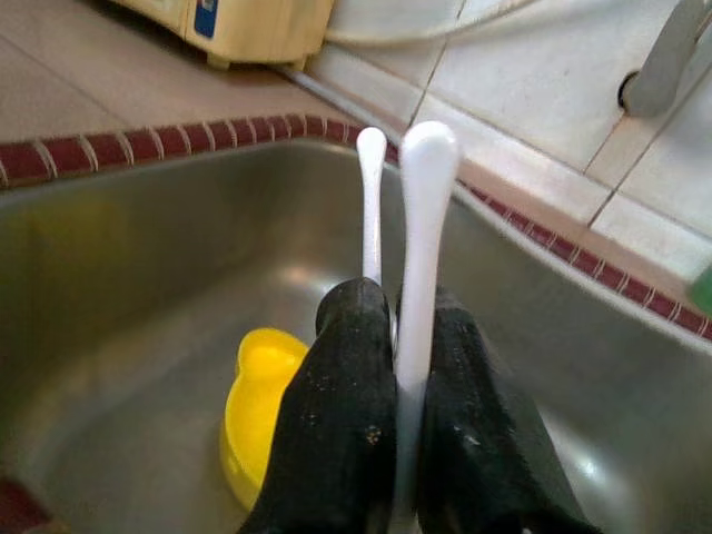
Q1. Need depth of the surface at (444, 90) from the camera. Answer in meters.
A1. About 0.407 meters

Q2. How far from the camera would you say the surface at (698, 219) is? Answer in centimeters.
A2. About 35.4 centimeters

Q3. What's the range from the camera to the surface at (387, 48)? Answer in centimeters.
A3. About 41.7 centimeters

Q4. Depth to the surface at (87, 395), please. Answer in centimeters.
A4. About 26.2 centimeters

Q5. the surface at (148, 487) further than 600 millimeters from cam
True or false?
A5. False

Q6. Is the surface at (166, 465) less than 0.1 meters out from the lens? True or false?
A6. False

